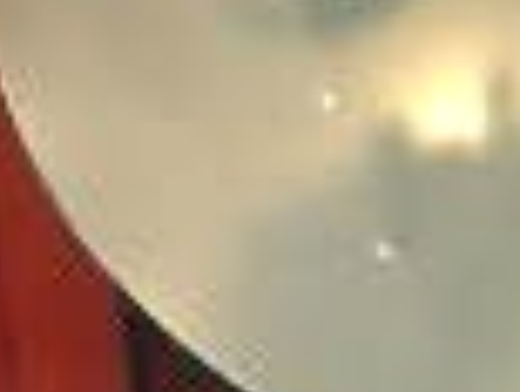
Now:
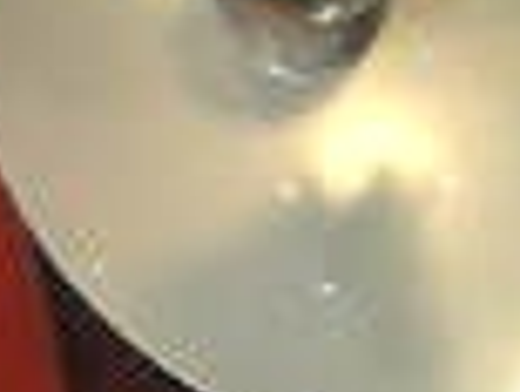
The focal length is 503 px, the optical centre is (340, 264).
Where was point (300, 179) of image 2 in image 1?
[359, 104]
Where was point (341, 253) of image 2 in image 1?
[412, 198]
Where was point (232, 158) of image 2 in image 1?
[269, 81]
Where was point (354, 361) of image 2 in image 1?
[414, 345]
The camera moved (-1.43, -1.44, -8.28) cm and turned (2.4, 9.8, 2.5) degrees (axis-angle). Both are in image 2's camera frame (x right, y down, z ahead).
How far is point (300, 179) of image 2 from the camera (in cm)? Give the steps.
Match in image 1: (359, 104)
Lens distortion: small
Corrected for the turn = (359, 104) rotated by (-2.4, -9.8, -2.5) degrees = (266, 127)
Shift in y = 127 - 179 = -52 px
Pixels from centre = 127 - 264 = -137 px
Depth = (focal length * move down - pixels from centre * move ahead) / shift = (503 * (-1.44) - (-137) * (-8.28)) / (-52) = (-724.32 - 1134.36) / (-52) = -1858.68 / (-52) = 35.7 cm
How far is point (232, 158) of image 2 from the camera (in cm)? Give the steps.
Match in image 1: (269, 81)
Lens distortion: too large to triangulate
Depth by eye: about 35.0 cm
